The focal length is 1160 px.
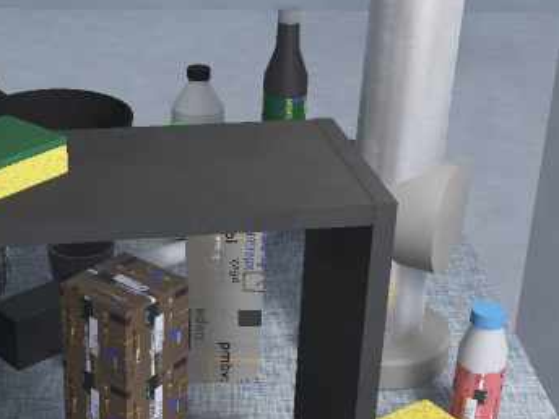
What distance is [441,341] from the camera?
1.17 m

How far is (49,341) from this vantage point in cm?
115.5

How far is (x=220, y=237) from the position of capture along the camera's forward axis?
1073mm

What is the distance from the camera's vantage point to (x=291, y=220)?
0.75m
